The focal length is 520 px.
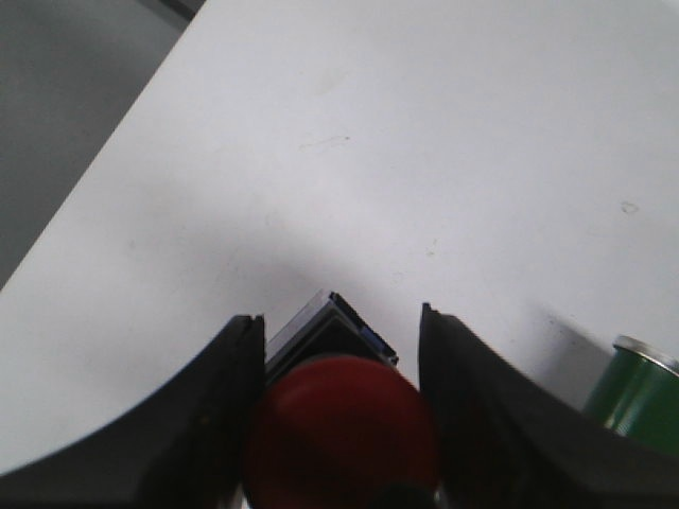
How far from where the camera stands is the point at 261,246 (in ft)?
0.810

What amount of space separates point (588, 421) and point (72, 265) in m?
0.223

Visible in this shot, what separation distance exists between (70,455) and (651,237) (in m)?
0.286

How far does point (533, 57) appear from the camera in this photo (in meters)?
0.265

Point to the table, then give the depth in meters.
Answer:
(423, 159), 0.258 meters

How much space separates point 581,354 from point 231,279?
18.0 centimetres

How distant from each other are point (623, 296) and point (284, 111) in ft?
0.644

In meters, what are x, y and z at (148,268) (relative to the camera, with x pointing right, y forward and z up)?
(-0.088, 0.240, -0.017)

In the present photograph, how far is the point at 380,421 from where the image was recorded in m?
0.101

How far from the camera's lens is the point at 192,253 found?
243 mm

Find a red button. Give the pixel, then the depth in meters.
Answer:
[342,429], 0.099 meters

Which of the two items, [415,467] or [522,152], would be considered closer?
[415,467]

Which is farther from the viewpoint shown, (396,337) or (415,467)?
(396,337)

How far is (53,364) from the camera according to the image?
234 mm

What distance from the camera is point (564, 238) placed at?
0.267 meters

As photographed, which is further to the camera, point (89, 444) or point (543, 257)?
point (543, 257)

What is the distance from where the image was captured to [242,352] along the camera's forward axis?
0.105 metres

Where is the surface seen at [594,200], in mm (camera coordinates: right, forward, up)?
(131, 269, 15)

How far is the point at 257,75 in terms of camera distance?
0.811 feet
